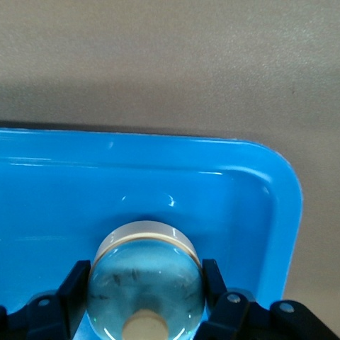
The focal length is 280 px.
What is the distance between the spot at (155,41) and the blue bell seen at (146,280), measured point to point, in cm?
Approx. 11 centimetres.

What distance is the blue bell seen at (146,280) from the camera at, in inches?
Approx. 5 inches.

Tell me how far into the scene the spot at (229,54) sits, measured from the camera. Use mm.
Approx. 142 millimetres.

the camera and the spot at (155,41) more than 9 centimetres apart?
Yes.

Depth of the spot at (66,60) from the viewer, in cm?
Approx. 14 centimetres.

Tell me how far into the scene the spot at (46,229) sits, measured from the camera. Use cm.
Approx. 16 centimetres.

